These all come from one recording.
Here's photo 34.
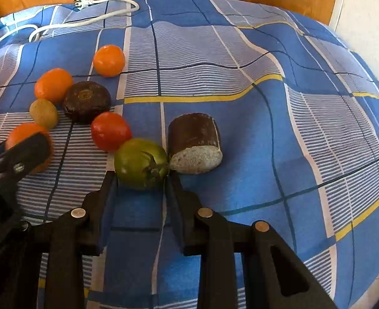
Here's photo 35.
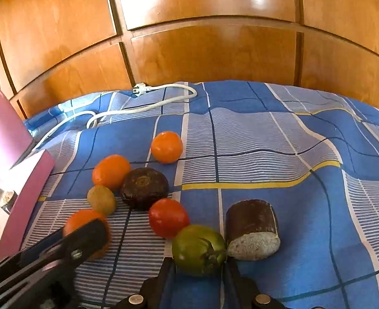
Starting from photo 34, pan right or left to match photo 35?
left
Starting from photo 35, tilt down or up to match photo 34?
down
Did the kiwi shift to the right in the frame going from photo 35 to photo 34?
no
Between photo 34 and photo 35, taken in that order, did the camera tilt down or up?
up
